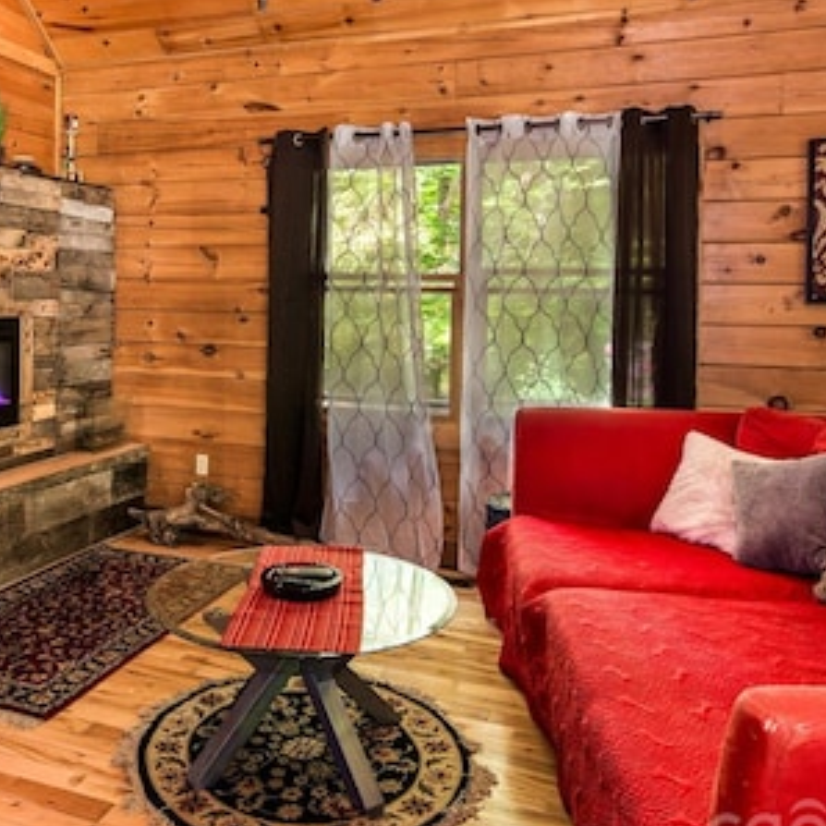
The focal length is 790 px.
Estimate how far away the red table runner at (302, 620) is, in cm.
195.5
